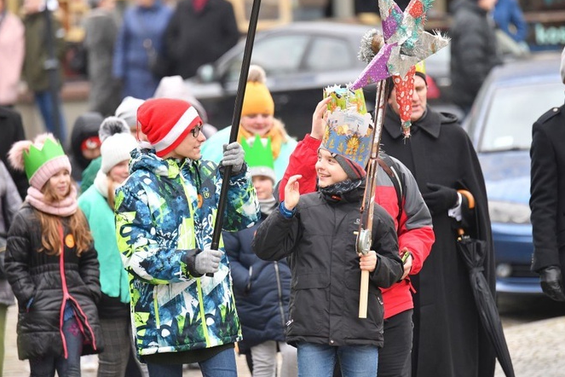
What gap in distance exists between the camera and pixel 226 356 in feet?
36.2

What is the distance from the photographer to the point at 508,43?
32.4m

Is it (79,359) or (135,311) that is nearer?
(135,311)

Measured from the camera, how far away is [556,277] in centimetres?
1336

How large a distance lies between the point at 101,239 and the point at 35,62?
1817cm

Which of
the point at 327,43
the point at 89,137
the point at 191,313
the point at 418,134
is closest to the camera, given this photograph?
the point at 191,313

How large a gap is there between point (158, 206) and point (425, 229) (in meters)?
1.55

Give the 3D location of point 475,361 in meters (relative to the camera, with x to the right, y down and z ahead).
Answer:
(0.96, 0.86, 13.32)

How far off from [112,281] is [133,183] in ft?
11.1

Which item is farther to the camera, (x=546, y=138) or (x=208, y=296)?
(x=546, y=138)

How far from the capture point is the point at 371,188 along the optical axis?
10.9 metres

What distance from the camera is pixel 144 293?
35.7 feet

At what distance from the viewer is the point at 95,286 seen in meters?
13.6

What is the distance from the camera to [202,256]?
1041 cm

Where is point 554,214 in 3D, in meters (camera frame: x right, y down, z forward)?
(1.38, 0.13, 13.56)

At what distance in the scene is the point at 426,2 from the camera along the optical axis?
1100 centimetres

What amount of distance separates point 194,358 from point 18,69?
20.9m

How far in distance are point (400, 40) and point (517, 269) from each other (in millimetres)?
8877

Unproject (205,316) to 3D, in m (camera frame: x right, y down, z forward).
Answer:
(-0.31, 0.52, 10.81)

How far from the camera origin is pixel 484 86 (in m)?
23.6

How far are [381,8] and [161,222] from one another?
1.24 meters

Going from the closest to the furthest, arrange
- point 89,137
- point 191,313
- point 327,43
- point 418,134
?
point 191,313 → point 418,134 → point 89,137 → point 327,43

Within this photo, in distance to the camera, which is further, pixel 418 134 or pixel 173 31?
pixel 173 31
